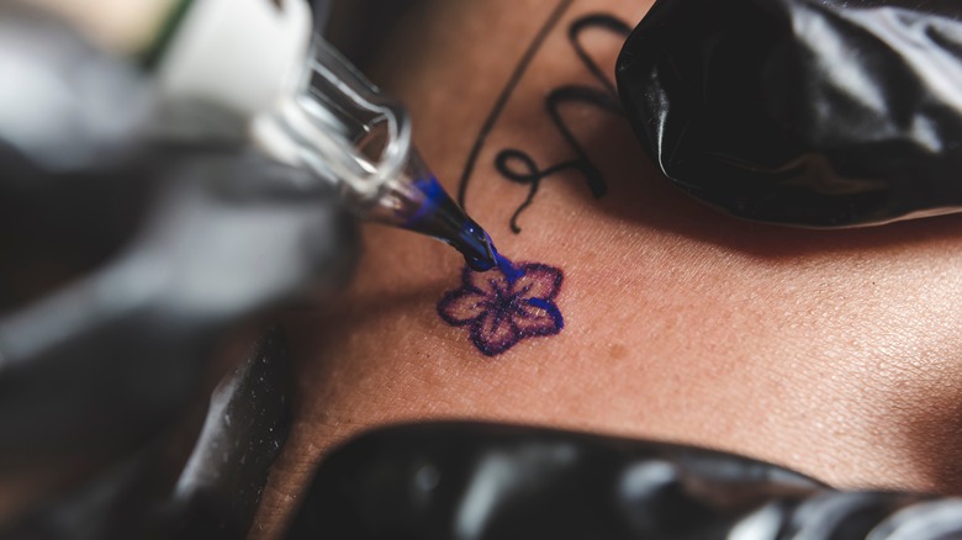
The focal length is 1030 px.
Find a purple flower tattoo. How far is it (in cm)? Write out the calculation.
Pixel: (505, 306)
Opposite edges: (440, 316), (556, 295)
Apparent size = √((556 - 440)² + (316 - 295)²) = 118 px
Physical size ≈ 1.1 cm
Depth = focal length × physical size / apparent size = 1030 × 1.1 / 118 = 9.6 cm
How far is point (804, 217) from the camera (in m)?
0.093
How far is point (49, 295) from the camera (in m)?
0.069
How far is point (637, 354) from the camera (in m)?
0.092
